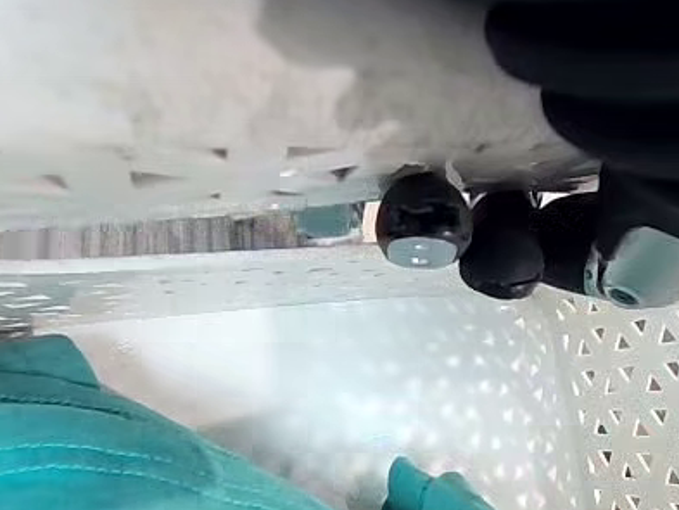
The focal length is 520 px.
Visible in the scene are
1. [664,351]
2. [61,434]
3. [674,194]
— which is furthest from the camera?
[664,351]

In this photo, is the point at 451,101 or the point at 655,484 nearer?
the point at 451,101

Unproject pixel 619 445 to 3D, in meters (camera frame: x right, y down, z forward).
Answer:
(0.113, 0.077, 0.201)

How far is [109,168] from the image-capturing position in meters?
0.068

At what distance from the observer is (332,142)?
2.61 inches

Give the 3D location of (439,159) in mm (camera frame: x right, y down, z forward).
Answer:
(15, -15, 78)

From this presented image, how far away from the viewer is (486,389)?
22.5 cm

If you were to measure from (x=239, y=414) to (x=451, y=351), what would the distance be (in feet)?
0.289

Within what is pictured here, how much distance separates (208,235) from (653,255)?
3.76 inches

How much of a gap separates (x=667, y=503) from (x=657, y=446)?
0.063ft

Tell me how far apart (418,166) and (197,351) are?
154mm

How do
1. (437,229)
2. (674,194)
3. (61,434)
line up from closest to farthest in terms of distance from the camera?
1. (674,194)
2. (437,229)
3. (61,434)

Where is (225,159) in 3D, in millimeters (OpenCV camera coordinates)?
(-14, -12, 68)

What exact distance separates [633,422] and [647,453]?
0.012m

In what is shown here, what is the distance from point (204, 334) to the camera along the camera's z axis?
0.214 m

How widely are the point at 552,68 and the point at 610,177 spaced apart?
2.5cm

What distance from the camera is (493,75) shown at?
0.201 ft

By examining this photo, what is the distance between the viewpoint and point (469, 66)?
2.37 inches

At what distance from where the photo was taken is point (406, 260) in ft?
0.302

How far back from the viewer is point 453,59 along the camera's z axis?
59mm

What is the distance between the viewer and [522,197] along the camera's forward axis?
0.098 m

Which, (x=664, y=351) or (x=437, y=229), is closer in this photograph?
(x=437, y=229)

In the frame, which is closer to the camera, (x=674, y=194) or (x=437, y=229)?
(x=674, y=194)
